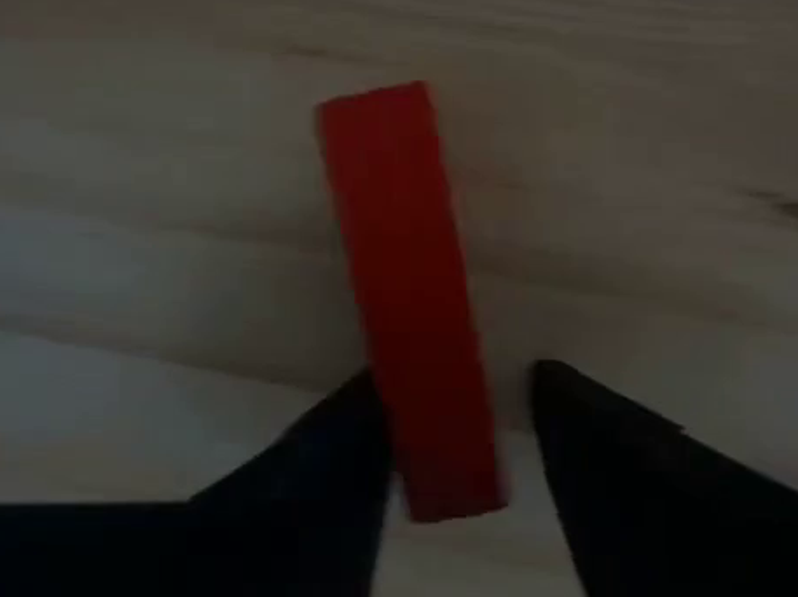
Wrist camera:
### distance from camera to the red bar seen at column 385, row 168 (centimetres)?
7.1 centimetres

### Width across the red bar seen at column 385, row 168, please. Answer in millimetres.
14 millimetres

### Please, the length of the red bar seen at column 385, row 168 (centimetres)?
5.8 centimetres

